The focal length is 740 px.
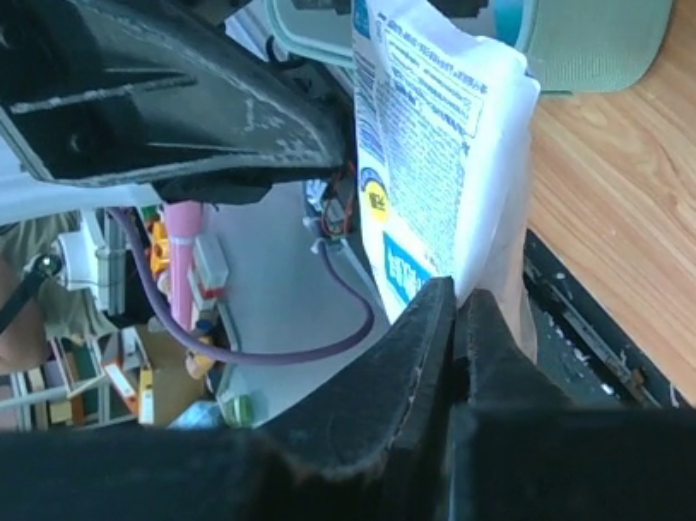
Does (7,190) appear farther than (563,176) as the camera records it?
Yes

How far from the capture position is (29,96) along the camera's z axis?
186 mm

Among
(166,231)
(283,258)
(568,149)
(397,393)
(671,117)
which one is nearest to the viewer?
(397,393)

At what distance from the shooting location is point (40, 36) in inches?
7.29

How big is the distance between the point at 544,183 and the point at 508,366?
0.996 ft

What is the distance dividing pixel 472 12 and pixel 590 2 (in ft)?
0.262

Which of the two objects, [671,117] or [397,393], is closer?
[397,393]

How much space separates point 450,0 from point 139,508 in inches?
7.81

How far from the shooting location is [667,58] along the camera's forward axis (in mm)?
294

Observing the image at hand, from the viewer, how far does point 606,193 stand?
1.120ft

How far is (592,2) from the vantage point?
26.1 cm

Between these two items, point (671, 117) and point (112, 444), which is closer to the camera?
point (112, 444)

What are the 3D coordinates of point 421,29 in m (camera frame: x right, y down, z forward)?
(0.014, -0.043, 0.133)

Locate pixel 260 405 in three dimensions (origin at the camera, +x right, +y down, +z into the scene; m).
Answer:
(-0.093, 0.164, 0.885)

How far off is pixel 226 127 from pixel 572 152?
0.233m

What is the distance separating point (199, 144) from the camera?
0.184 meters

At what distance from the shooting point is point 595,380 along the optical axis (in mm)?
373

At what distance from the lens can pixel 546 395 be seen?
0.277 ft

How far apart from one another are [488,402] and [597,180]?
0.289 meters

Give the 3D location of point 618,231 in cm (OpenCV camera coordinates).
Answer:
(13.1, -1.4, 33.8)

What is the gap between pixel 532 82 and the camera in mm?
113

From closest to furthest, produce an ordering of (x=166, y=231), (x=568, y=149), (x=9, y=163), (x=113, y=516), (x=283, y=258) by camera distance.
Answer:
(x=113, y=516) → (x=568, y=149) → (x=9, y=163) → (x=283, y=258) → (x=166, y=231)
